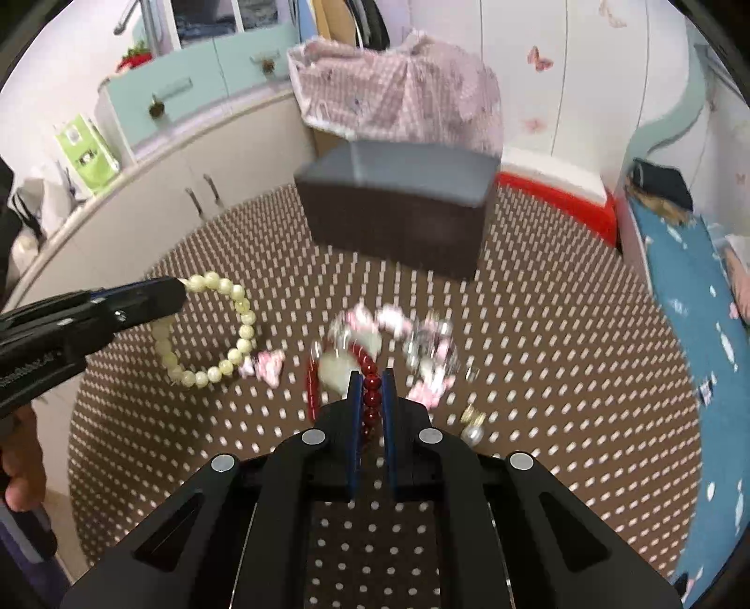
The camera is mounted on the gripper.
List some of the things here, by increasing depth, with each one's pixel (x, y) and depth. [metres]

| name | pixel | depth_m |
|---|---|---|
| dark brown box | [423, 206] | 0.168 |
| pink checkered cloth | [423, 89] | 0.634 |

